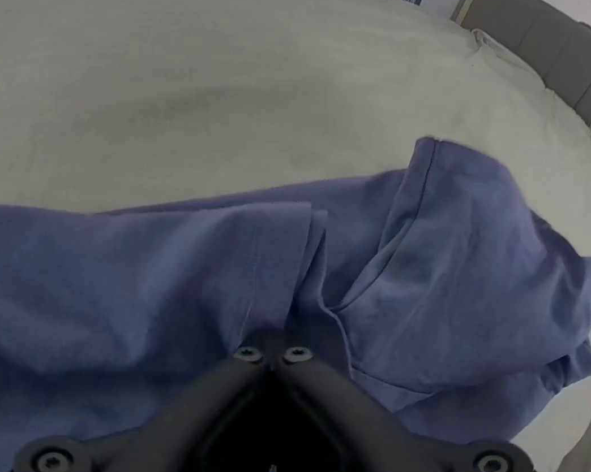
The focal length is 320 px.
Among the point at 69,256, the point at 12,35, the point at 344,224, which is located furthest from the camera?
the point at 12,35

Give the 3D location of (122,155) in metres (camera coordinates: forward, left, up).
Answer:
(0.169, 0.103, 0.046)

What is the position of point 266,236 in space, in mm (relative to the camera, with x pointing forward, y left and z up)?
(121, 11, 0)

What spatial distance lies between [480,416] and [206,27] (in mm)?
419

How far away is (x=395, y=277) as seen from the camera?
0.472ft

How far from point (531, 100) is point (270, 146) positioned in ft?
2.662

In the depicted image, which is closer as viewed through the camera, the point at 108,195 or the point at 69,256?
the point at 69,256

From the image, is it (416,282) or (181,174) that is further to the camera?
(181,174)

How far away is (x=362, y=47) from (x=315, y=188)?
345 mm

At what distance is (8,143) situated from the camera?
142 mm

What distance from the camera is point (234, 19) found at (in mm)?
334

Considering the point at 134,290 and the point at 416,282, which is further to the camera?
the point at 416,282

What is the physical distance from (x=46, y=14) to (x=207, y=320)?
397 millimetres

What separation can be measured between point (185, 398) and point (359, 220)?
4.85 inches

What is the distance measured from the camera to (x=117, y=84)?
7.90 inches

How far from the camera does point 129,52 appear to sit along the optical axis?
0.229 meters

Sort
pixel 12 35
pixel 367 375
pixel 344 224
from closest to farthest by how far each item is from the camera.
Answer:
pixel 367 375, pixel 344 224, pixel 12 35

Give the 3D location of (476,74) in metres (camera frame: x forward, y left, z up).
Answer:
(0.561, -0.397, 0.332)

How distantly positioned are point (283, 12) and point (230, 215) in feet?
1.430

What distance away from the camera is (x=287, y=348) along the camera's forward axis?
101 millimetres

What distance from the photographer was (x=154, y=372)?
11.6 cm

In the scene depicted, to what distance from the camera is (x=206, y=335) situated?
0.391ft

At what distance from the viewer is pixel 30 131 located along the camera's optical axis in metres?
0.152
